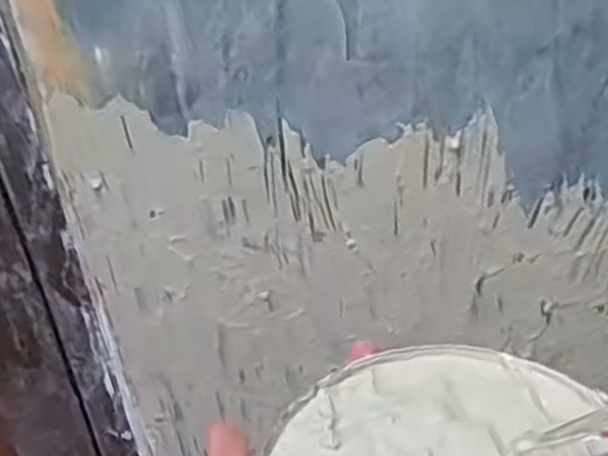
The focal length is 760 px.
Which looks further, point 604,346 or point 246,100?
point 604,346

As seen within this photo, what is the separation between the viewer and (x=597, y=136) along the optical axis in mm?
398

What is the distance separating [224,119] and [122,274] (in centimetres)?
12.7

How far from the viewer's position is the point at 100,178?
1.480 feet

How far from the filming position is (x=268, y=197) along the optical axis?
0.442 metres

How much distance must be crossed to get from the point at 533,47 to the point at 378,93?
0.258 ft

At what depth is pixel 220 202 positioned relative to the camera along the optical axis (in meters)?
0.448

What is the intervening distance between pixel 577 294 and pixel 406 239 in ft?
0.352

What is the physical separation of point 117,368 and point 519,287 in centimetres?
27.5

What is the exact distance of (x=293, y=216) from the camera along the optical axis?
44.5 cm

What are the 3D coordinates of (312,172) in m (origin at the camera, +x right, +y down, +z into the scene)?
(0.006, -0.029, 0.429)

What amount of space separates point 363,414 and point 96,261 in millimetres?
235

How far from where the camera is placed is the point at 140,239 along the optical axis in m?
0.465

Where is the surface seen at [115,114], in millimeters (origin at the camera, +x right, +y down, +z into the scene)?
(-101, -59, 430)

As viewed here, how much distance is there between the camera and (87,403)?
0.549 metres

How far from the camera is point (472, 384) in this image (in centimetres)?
32.7

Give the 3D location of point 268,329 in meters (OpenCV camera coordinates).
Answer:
(-0.022, 0.067, 0.487)

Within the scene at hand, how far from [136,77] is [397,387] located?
8.44 inches

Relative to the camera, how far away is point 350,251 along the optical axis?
451 millimetres
